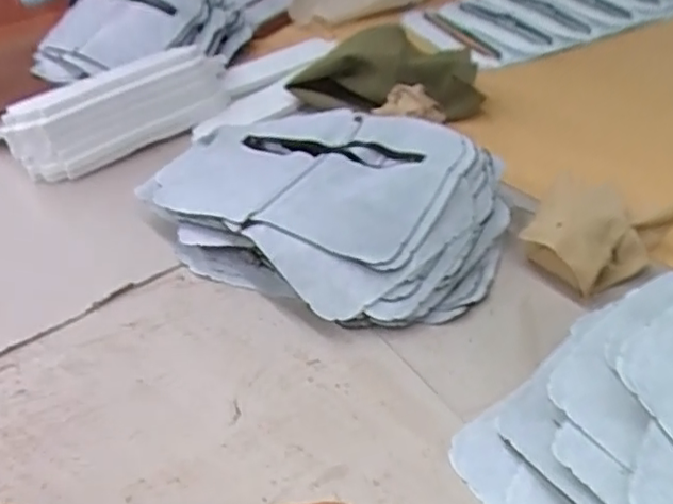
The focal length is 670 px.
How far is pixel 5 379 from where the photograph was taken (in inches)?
15.57

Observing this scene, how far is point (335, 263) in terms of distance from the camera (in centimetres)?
39.6

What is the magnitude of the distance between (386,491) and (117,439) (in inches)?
5.66

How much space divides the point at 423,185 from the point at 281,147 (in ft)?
0.459

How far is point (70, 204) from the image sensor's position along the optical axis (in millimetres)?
588

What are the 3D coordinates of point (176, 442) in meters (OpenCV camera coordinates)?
(-0.083, 0.099, 0.350)

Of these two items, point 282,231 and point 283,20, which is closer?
point 282,231

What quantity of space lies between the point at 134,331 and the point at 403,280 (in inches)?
6.69

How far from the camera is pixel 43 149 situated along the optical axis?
56.3cm

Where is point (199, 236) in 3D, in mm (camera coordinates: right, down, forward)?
(-92, -10, 452)

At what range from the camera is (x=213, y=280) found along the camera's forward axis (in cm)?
45.1

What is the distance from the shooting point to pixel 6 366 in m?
0.400

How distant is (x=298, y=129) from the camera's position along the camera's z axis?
1.683 ft

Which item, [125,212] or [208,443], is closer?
[208,443]

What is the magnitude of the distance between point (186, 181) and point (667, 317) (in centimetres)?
34.0

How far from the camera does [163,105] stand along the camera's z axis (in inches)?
23.40

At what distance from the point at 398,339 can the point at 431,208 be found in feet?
0.270

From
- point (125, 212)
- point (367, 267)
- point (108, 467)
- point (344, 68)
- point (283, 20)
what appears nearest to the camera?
point (108, 467)

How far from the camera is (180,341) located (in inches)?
16.09

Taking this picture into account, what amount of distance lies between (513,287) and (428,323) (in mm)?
61

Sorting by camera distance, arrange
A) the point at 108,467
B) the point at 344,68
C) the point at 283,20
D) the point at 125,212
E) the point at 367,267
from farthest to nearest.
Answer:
the point at 283,20, the point at 344,68, the point at 125,212, the point at 367,267, the point at 108,467

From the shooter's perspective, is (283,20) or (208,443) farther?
(283,20)

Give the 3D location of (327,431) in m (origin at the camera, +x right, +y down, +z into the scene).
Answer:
(-0.005, 0.092, 0.346)
